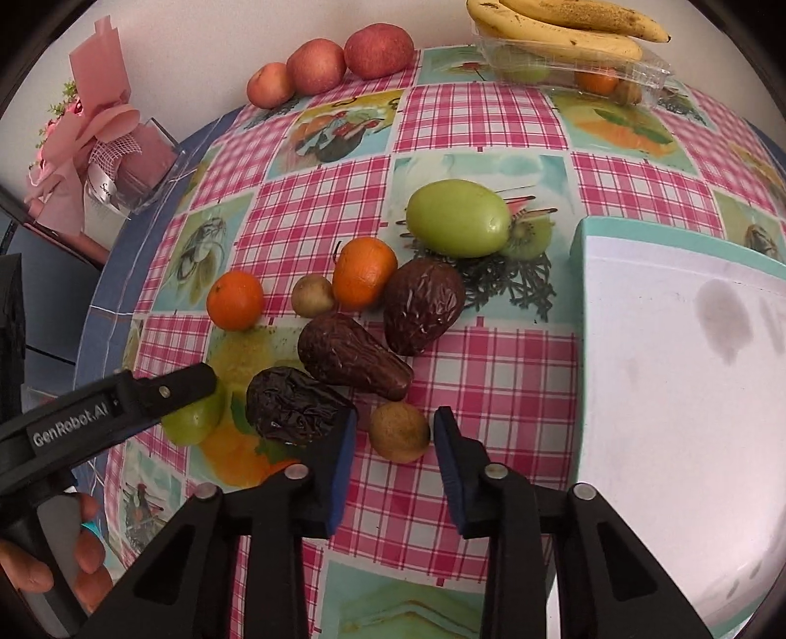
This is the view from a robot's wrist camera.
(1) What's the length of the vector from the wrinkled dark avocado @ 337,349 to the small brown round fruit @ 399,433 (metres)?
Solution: 0.043 metres
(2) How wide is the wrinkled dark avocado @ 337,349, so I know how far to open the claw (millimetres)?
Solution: 26 millimetres
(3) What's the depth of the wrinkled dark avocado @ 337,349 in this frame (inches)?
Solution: 4.9 inches
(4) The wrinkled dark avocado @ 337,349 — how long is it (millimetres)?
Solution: 52 millimetres
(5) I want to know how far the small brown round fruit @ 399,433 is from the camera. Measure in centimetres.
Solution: 11.5 centimetres
